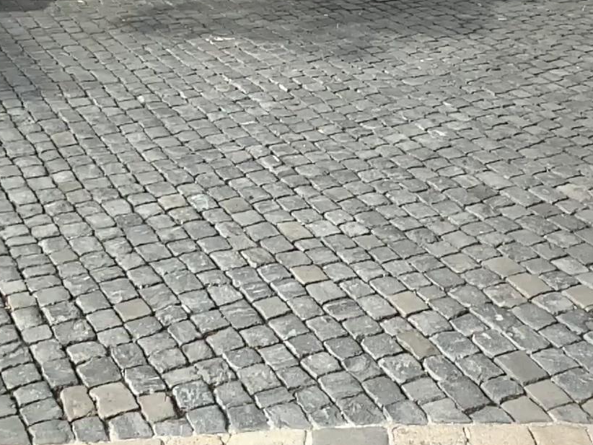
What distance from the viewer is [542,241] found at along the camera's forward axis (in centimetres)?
497

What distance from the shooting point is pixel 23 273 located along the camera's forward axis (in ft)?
15.4

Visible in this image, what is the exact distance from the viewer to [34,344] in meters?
4.23

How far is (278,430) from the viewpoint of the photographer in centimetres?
379

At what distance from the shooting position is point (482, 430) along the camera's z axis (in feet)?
12.4

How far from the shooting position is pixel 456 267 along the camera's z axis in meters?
4.77

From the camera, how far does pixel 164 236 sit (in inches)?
196

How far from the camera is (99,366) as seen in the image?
4.12 meters
